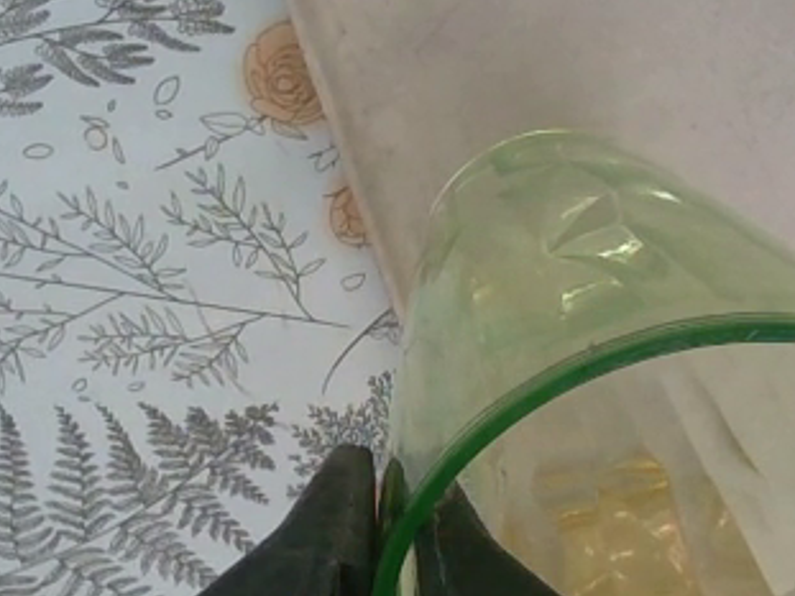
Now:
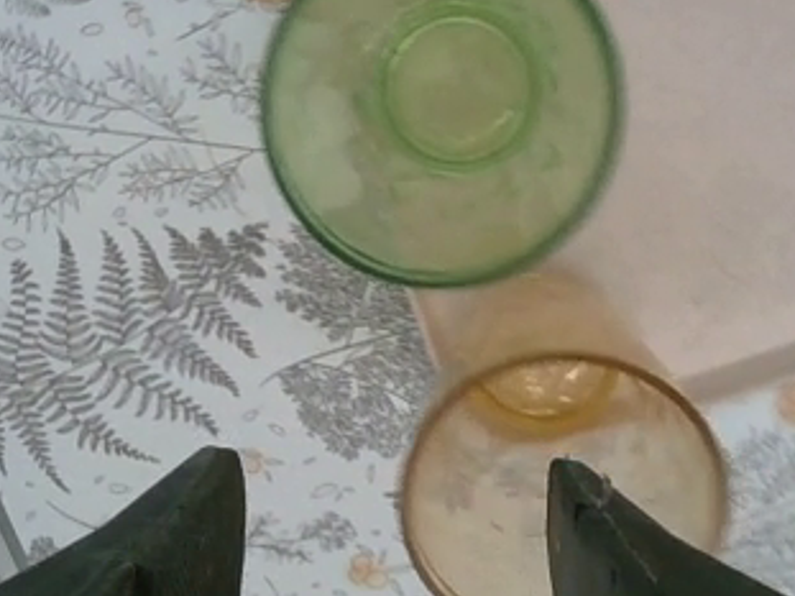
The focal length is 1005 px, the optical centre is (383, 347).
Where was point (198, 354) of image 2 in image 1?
[185, 555]
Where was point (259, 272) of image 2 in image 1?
[266, 463]
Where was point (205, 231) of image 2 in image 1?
[195, 411]
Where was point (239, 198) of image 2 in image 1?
[240, 372]
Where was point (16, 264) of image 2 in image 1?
out of view
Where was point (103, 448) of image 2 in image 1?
out of view
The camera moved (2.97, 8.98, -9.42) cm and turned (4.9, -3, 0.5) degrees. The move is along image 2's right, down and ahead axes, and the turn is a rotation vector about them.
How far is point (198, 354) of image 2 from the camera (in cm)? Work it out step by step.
In image 1: (185, 555)
Lens distortion: small
With the camera's turn undone = (185, 555) rotated by (-4.9, 3, -0.5) degrees = (238, 646)
Disparity in y = 646 - 354 = 292 px
Pixels from centre = 646 - 347 = 299 px
Depth = (focal length · move down - pixels from centre · move ahead) / disparity = (1005 · 8.98 - 299 · (-9.42)) / 292 = (9024.9 - (-2816.58)) / 292 = 11841.48 / 292 = 40.6 cm
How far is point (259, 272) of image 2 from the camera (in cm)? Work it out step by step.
In image 1: (266, 463)
Lens distortion: small
With the camera's turn undone = (266, 463) rotated by (-4.9, 3, -0.5) degrees = (319, 551)
Disparity in y = 551 - 272 = 279 px
Pixels from centre = 551 - 347 = 204 px
Depth = (focal length · move down - pixels from centre · move ahead) / disparity = (1005 · 8.98 - 204 · (-9.42)) / 279 = (9024.9 - (-1921.68)) / 279 = 10946.58 / 279 = 39.2 cm
